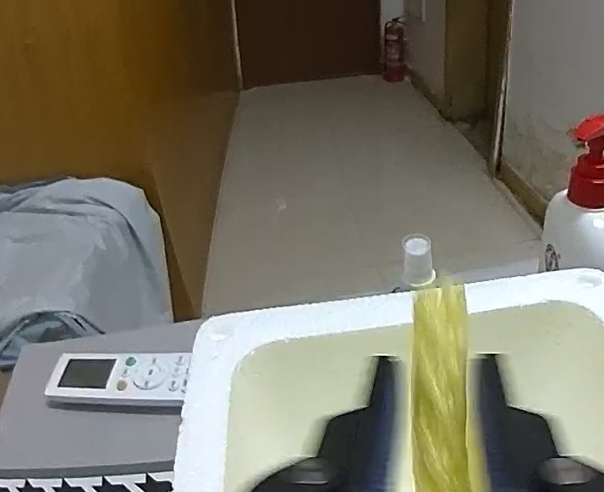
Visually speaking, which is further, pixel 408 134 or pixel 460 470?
pixel 408 134

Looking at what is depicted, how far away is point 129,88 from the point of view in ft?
3.923

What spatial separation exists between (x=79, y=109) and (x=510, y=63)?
1.592m

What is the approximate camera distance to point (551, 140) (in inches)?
64.66

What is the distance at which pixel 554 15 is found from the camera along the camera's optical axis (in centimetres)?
146.1

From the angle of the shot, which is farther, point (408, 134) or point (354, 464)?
point (408, 134)

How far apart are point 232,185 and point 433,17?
150.8cm

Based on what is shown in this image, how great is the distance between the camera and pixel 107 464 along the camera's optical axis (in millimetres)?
343

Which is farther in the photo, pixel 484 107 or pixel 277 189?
pixel 484 107

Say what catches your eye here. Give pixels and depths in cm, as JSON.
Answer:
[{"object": "yellow sponge", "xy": [450, 444], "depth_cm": 11.0}]

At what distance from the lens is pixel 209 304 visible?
172.2cm

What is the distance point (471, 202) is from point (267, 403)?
6.520 feet

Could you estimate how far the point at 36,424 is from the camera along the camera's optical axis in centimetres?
38.0

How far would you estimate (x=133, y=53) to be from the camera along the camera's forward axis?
1208mm

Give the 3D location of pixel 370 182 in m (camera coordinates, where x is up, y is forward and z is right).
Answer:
(0.283, 2.303, 0.305)

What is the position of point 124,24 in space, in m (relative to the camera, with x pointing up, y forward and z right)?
(0.512, 1.127, -0.453)

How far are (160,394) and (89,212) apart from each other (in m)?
0.917

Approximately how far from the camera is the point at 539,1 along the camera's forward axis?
153.8 cm
